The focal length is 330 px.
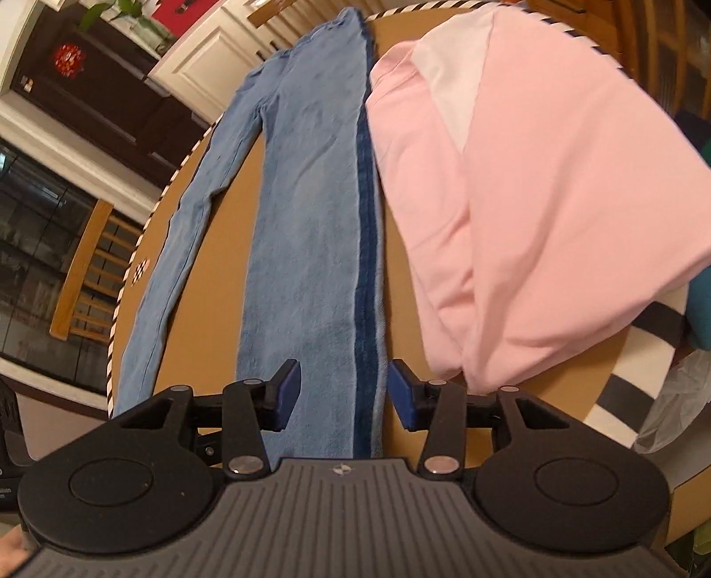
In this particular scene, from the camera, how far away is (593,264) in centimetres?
11.3

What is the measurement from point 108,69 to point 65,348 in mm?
1707

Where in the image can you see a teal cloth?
[699, 311]

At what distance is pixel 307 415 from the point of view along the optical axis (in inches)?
8.42

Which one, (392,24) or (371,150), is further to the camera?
(392,24)

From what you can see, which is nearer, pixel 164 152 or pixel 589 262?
pixel 589 262

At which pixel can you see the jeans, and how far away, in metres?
(307, 222), 0.288 metres

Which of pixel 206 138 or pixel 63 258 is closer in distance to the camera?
pixel 206 138

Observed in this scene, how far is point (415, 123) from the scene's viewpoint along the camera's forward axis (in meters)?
0.211

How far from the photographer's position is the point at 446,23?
20.4 cm

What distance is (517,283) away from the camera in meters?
0.137

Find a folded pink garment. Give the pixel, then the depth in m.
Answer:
(555,199), 0.130 m

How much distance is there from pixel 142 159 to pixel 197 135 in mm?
483

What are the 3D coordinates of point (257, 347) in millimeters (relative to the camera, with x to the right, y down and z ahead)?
(-73, 45, 265)

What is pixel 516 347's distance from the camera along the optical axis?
134mm

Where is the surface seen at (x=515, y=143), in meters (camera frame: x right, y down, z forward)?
(0.092, -0.081, 0.150)

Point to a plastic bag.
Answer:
(676, 399)

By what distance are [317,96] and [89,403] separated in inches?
72.55

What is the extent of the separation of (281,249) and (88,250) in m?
0.929

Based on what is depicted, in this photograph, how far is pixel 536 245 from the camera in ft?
0.432

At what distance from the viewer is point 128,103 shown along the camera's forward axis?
1.496 meters
